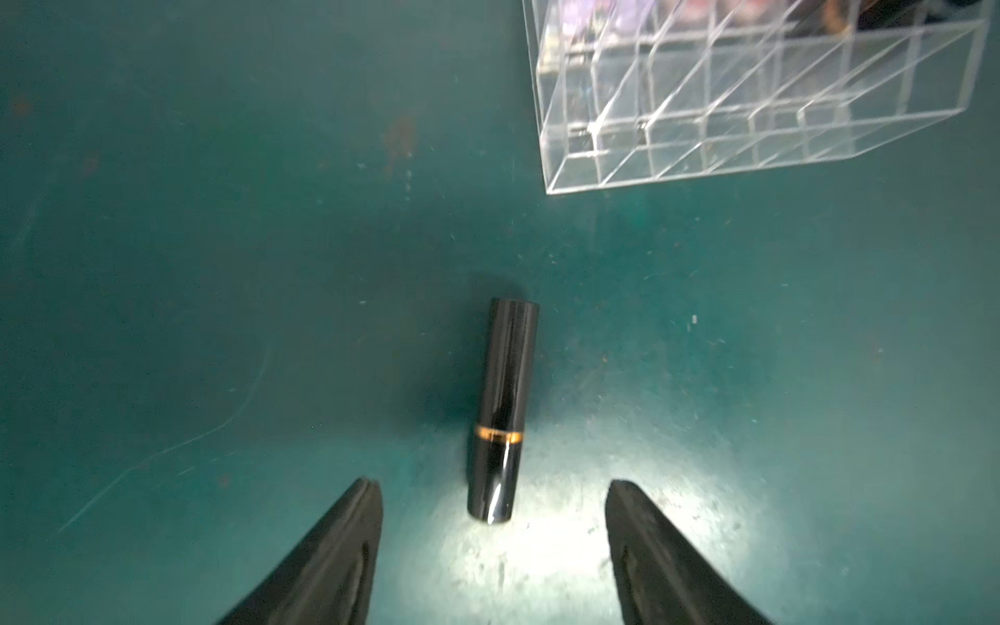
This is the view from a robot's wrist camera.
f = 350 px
Prompt: Looking at this photo, what's the depth of the fallen black lipstick? Give it in centimetres.
Response: From the look of it, the fallen black lipstick is 13 cm from the camera.

